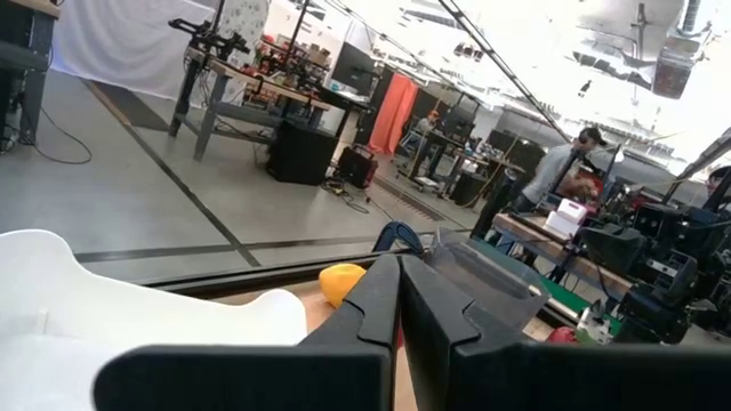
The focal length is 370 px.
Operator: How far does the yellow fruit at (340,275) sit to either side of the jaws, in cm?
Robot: 4.2 cm to the left.
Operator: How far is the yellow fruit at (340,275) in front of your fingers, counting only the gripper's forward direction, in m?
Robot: Estimated 0.283 m.
